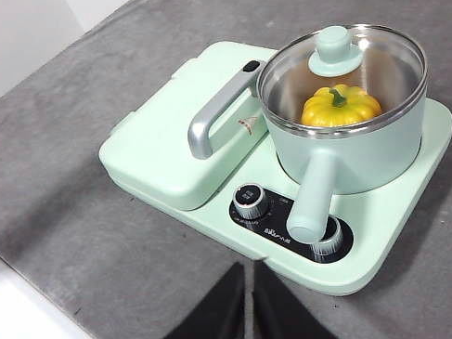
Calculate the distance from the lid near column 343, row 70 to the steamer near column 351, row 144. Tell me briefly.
Straight line: 6.9 cm.

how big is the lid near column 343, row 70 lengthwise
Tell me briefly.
15.3 cm or so.

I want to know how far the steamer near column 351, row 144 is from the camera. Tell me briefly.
About 36.0 cm.

